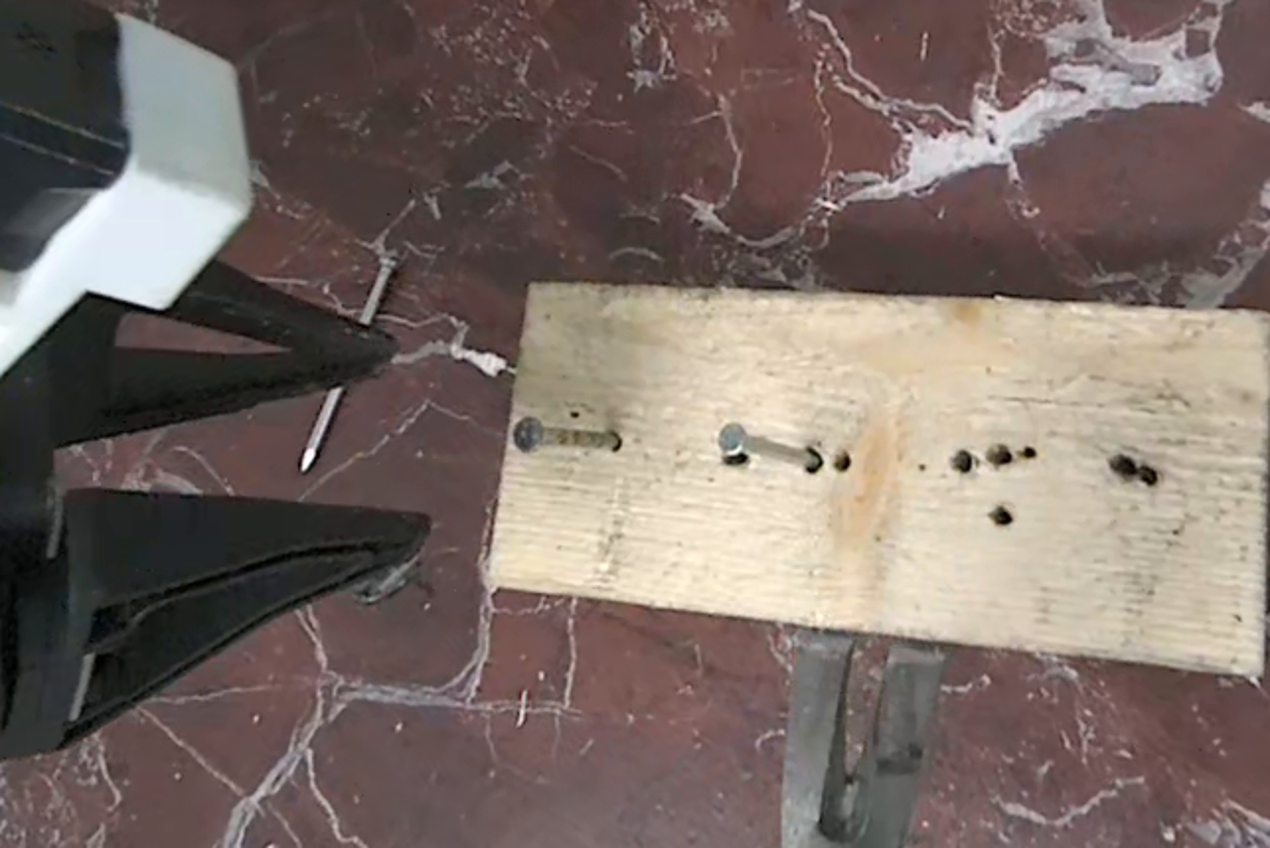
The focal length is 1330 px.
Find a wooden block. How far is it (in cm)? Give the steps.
Location: (1116, 568)
Edge pixels: (509, 455), (1264, 495)
Size in the image = sqrt((1264 - 509)^2 + (495 - 455)^2) = 756 px
Actual size ≈ 19.7 cm
Depth = focal length * actual size / size in the image = 1330 * 19.7 / 756 = 34.7 cm
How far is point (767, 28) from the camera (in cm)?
42.0
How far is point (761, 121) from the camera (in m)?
0.413
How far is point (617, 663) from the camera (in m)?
0.386
